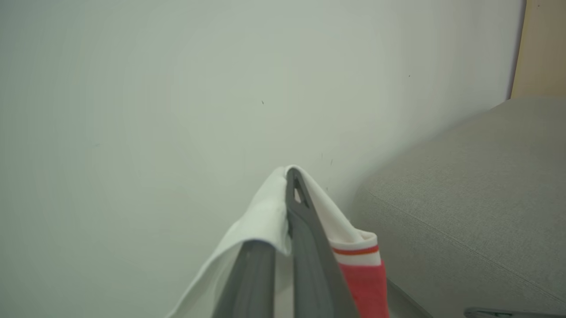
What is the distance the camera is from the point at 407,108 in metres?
0.794

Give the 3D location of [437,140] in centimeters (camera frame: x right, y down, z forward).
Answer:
(53.2, -9.5, 72.1)

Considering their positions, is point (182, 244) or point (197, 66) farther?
point (182, 244)

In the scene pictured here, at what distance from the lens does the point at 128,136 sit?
17.24 inches

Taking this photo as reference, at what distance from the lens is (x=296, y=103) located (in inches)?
23.11

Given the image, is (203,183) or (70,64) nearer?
(70,64)

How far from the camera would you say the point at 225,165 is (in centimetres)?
55.1

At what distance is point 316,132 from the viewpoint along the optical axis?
2.113 ft

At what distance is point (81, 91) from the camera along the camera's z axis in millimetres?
381

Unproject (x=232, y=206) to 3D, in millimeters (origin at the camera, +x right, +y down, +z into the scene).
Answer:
(-144, 109, 595)

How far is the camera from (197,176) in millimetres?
529

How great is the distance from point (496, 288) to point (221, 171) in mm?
600

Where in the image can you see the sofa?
(464, 199)

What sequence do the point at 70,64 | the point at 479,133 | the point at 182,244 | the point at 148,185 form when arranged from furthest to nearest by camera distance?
the point at 479,133, the point at 182,244, the point at 148,185, the point at 70,64

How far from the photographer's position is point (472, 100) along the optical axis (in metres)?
0.986

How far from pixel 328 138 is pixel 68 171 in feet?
2.105

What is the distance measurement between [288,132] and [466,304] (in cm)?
53.8

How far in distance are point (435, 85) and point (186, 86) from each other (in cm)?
90.8
